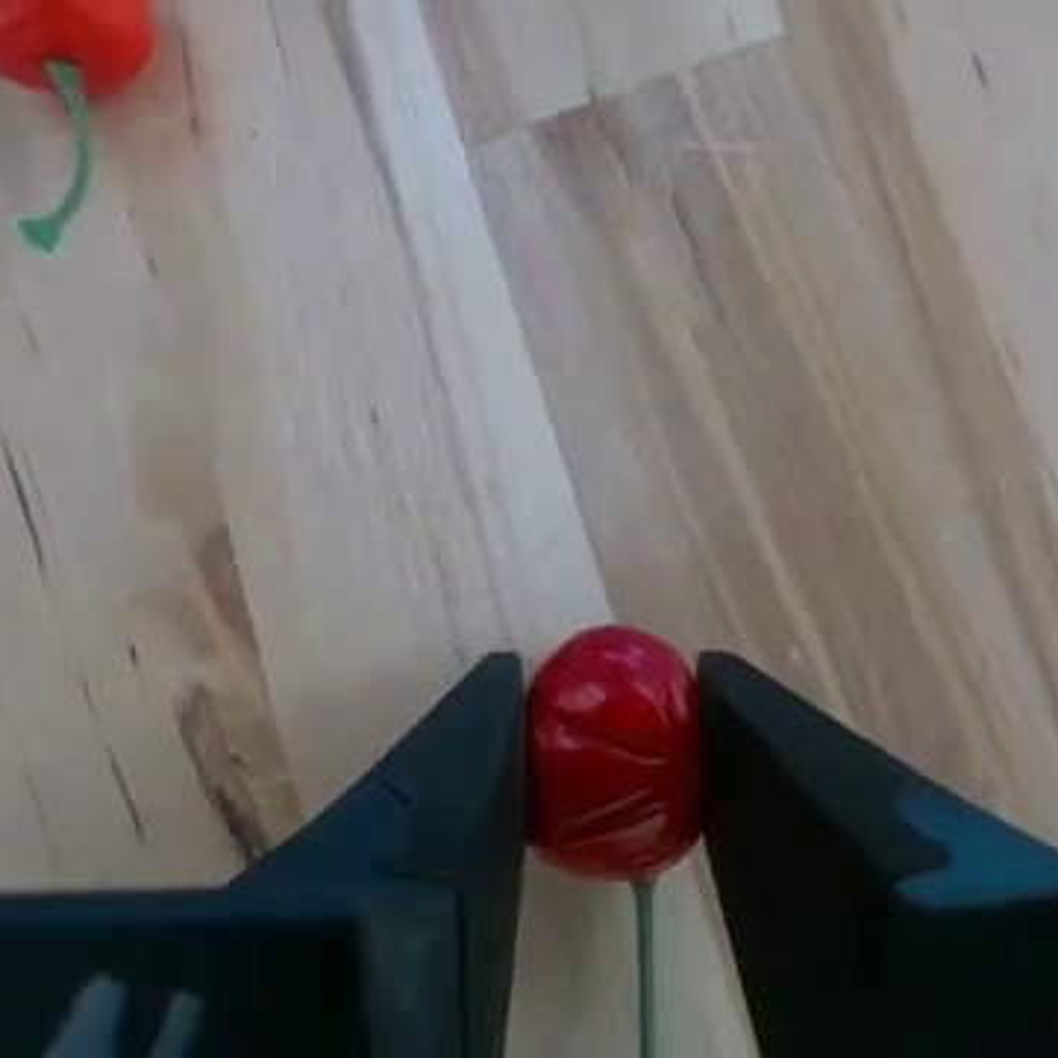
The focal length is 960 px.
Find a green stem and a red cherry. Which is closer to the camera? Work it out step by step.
Green stem: at (45, 224), depth ≈ 13.1 cm
Red cherry: at (612, 689), depth ≈ 9.4 cm
Comparison: 9.4 < 13.1
Closer: red cherry
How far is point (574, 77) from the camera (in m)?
0.12
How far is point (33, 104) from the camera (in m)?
0.13
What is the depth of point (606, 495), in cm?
11.5
